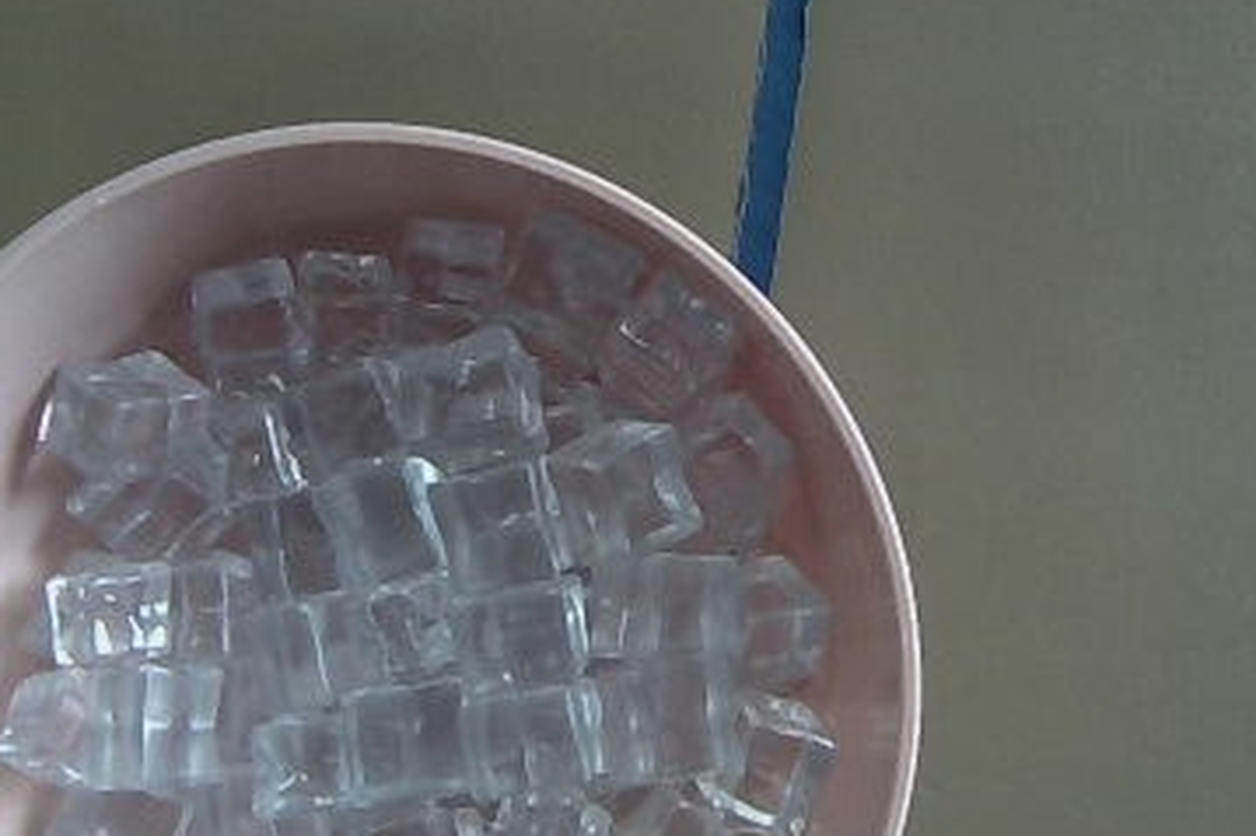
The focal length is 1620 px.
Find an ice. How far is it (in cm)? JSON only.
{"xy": [669, 344], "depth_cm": 32.3}
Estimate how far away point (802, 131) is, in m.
0.386
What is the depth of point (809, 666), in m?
0.346
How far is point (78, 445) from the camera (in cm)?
33.5
